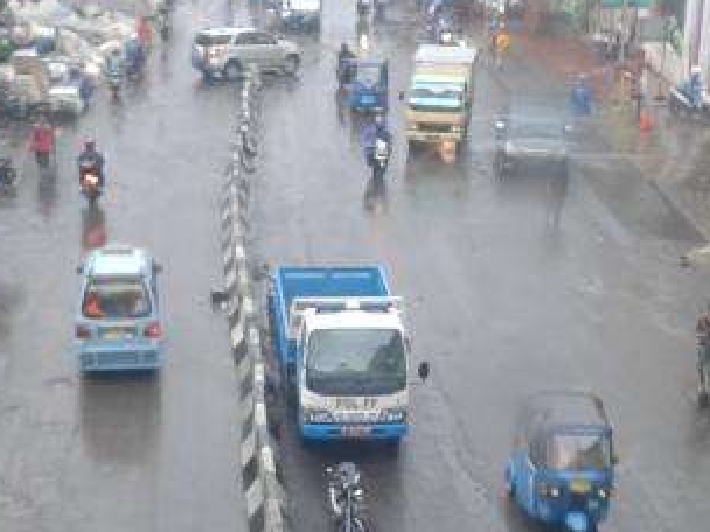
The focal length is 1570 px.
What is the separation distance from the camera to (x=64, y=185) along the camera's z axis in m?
33.9

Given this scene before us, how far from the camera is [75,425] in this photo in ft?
68.5

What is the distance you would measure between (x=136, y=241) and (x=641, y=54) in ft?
88.9

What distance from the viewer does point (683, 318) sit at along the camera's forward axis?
2630 centimetres

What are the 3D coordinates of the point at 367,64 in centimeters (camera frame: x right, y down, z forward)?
(34, -543, 4207)

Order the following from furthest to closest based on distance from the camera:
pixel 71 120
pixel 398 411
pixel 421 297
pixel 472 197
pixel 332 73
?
1. pixel 332 73
2. pixel 71 120
3. pixel 472 197
4. pixel 421 297
5. pixel 398 411

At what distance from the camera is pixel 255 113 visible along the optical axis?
41.7m

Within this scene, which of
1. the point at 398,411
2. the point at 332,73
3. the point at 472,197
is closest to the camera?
the point at 398,411

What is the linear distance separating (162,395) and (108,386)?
0.86m

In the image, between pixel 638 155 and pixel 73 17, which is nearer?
pixel 638 155

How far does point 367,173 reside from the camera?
3571 centimetres

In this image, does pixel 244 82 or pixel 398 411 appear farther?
pixel 244 82

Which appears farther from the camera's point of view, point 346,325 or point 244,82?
point 244,82

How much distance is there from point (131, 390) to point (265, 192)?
12.0 m

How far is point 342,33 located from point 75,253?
29.8m

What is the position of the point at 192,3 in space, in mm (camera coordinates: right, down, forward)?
(-6638, -10743, 63817)

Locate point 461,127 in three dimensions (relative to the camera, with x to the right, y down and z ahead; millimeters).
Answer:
(2554, -3344, 37786)

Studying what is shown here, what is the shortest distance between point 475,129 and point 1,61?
12.2 meters

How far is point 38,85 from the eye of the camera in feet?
133

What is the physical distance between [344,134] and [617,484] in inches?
851

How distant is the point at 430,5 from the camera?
62497mm

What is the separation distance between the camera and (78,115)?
40908 mm

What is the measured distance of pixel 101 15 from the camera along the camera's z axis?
50.0 metres
